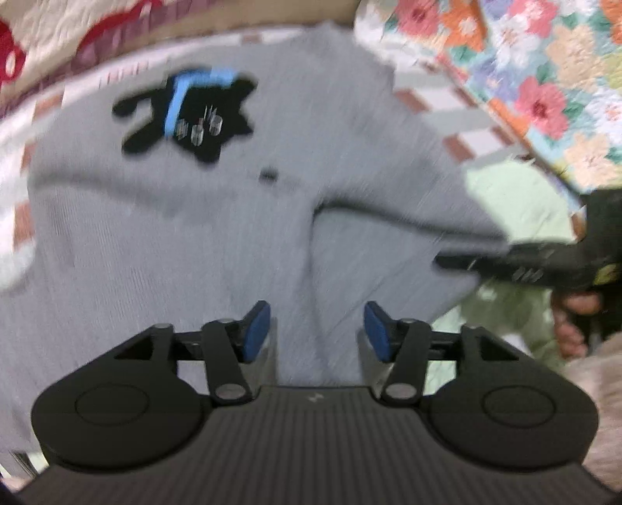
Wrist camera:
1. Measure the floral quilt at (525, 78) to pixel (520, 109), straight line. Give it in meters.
0.091
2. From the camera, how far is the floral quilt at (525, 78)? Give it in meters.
0.468
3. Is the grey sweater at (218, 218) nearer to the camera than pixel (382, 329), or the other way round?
pixel (382, 329)
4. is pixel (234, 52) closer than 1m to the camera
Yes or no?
yes
